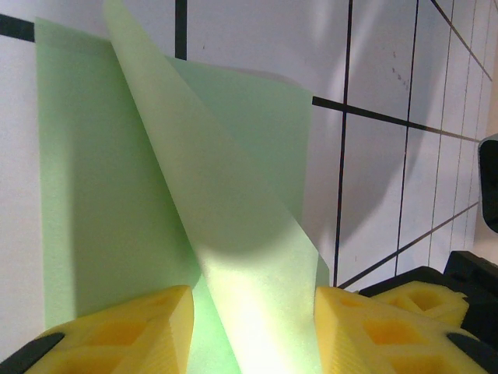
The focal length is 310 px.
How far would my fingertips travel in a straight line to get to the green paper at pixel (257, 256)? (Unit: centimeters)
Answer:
1.6 cm
